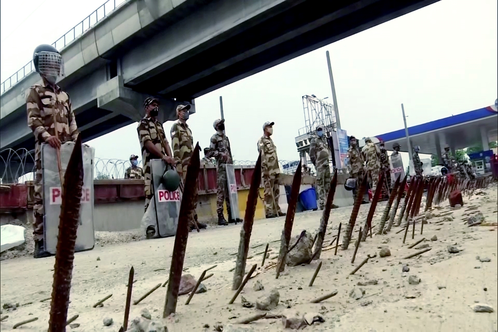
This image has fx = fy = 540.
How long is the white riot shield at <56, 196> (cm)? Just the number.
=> 83.7
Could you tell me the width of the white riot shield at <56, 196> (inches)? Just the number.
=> 15.4
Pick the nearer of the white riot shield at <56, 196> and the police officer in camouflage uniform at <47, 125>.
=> white riot shield
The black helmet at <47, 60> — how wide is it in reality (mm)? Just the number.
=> 256
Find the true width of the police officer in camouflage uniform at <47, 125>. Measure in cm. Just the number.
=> 42.7
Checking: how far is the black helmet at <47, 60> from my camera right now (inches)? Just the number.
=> 178.4
